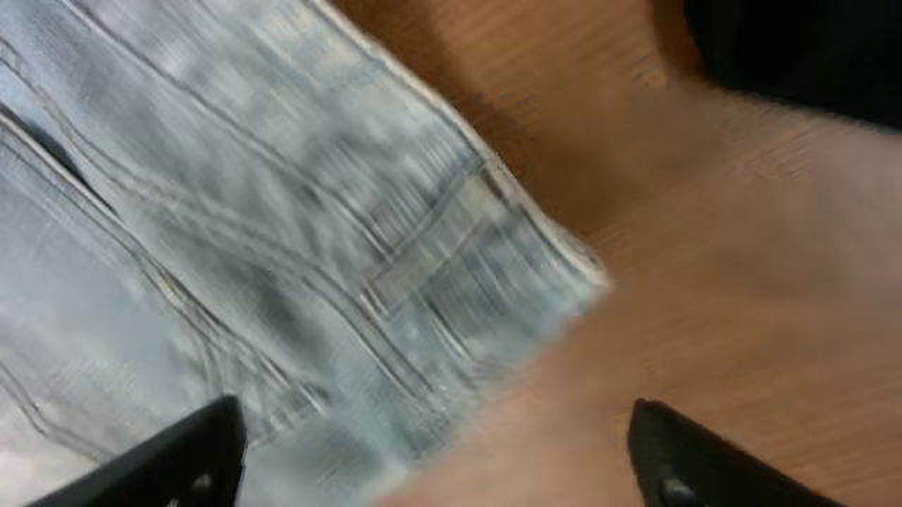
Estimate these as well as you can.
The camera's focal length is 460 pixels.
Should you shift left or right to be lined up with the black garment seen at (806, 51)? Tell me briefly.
Right, that's it.

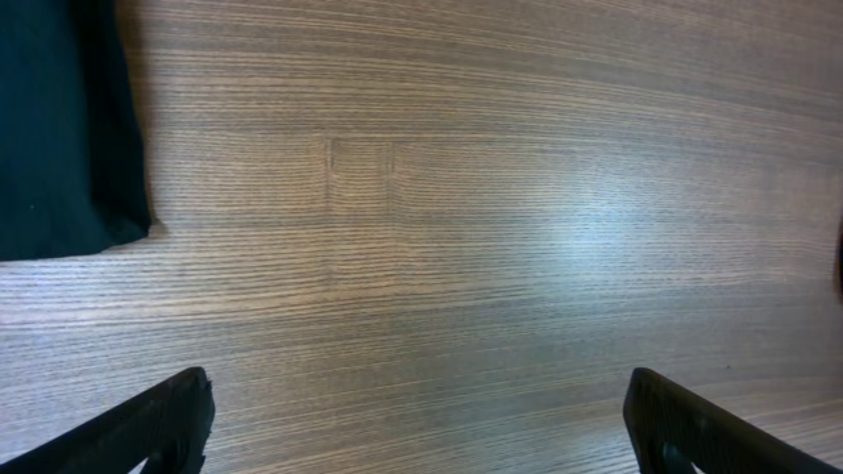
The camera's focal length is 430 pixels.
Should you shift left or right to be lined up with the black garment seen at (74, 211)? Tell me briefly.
Left, that's it.

